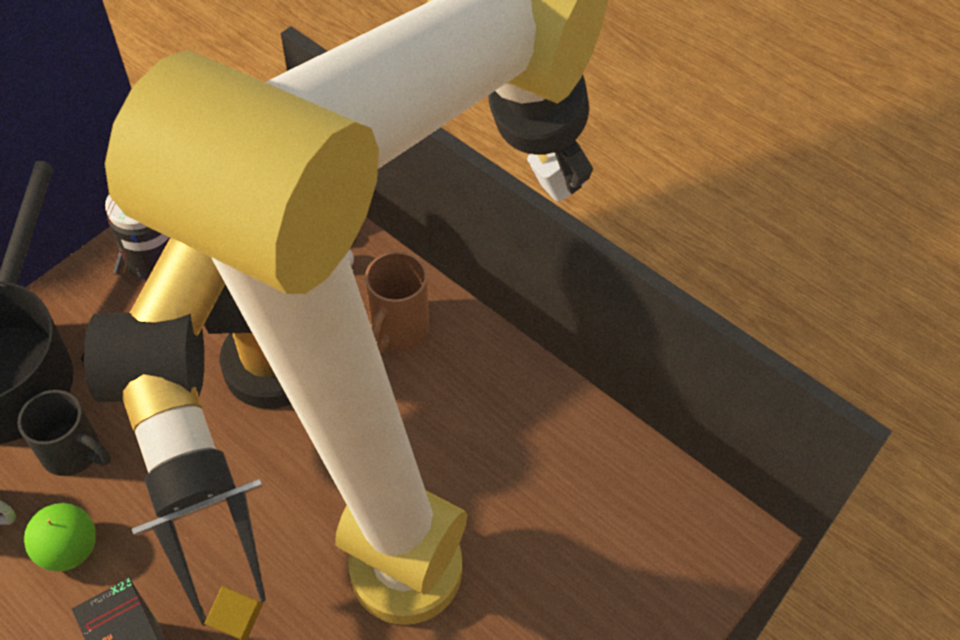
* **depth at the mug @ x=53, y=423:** 1.3 meters
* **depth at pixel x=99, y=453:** 1.3 meters
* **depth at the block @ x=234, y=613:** 1.1 meters
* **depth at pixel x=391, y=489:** 0.9 meters
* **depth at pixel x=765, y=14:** 3.1 meters
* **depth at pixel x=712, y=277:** 2.6 meters
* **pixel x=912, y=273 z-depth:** 2.6 meters
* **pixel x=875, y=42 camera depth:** 3.1 meters
